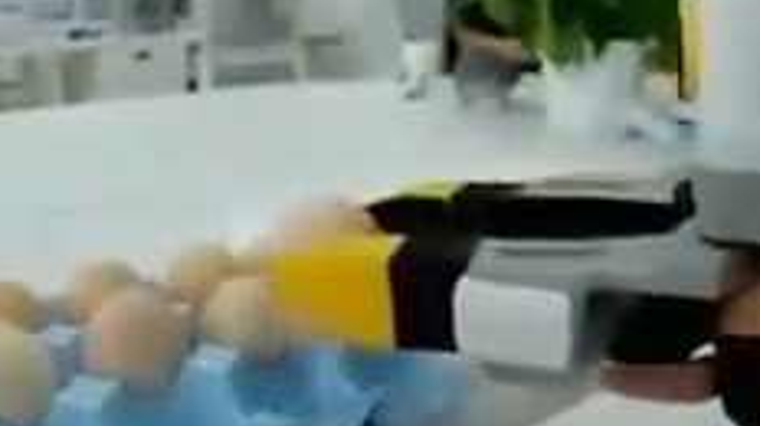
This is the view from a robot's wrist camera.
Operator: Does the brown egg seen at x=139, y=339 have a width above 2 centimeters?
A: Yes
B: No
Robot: A
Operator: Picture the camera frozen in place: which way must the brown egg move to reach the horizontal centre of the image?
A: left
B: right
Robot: B
